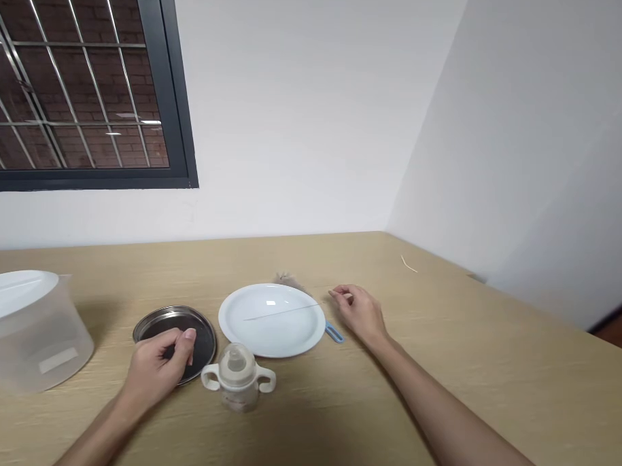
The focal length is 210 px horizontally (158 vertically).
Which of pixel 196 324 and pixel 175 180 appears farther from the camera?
pixel 175 180

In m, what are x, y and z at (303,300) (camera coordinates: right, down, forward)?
(-0.019, 0.181, 0.452)

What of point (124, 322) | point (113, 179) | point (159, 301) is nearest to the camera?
point (124, 322)

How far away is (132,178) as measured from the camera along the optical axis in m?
0.62

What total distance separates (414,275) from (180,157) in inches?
36.05

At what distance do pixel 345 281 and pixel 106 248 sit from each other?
73.0 cm

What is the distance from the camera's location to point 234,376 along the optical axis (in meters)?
0.24

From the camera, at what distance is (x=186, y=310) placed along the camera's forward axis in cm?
40.4

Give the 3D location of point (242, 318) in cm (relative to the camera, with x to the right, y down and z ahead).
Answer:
(-13.8, 23.0, 41.5)

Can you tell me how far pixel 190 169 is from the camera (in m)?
0.67

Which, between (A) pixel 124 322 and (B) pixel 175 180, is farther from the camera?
(B) pixel 175 180

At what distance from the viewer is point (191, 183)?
0.69m

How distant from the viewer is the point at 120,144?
1.11 meters

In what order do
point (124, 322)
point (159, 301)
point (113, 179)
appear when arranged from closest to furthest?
point (124, 322)
point (159, 301)
point (113, 179)

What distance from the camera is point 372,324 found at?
41.5 cm

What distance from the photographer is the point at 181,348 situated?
0.776ft

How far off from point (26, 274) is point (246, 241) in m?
0.55

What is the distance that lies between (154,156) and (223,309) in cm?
142.5

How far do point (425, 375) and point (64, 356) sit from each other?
0.59m

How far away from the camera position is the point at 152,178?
64.9cm

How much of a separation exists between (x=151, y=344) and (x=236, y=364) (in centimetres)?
11.2

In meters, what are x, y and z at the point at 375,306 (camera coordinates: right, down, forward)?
(0.108, 0.177, 0.441)
